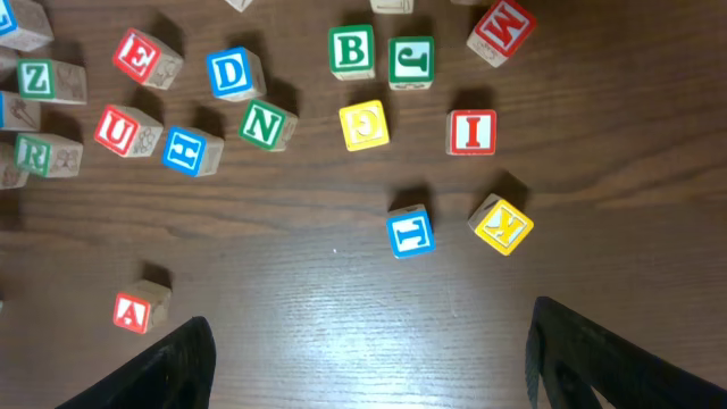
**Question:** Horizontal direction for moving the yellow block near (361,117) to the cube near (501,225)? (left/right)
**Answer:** right

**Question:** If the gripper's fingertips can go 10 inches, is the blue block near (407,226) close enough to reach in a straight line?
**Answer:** yes

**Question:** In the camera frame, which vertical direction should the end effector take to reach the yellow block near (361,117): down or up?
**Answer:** up

